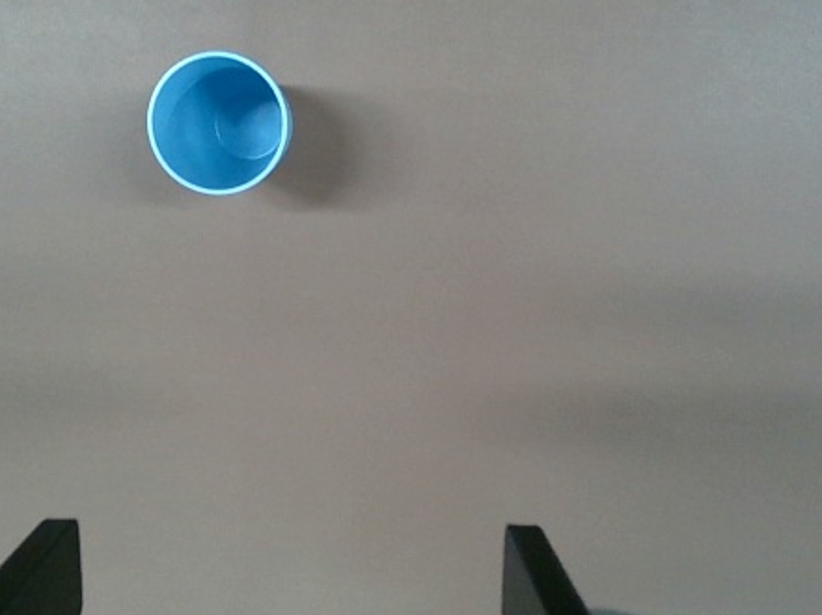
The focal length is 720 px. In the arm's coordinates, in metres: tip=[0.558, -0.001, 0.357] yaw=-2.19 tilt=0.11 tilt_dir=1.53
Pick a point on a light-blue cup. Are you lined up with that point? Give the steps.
Light-blue cup: at (219, 116)
Going straight down, the gripper lands at: (371, 272)
Error right in the image ≈ -0.104 m
Error up in the image ≈ 0.110 m
Image right, in the arm's axes = (cos(yaw), sin(yaw)) = (cos(-2.19), sin(-2.19)) = (-0.580, -0.814)
Image up, in the arm's axes = (-sin(yaw), cos(yaw)) = (0.814, -0.580)
Move = error right × image right + error up × image up = -0.104 × (-0.580, -0.814) + 0.110 × (0.814, -0.580) = (0.150, 0.021) m
Goal = tip + move = (0.558, -0.001) + (0.150, 0.021) = (0.708, 0.020) m
Distance to move = √(0.150² + 0.021²) = 0.151 m
Lined up (within 0.02 m)? 0.151 ≥ 0.02, so no
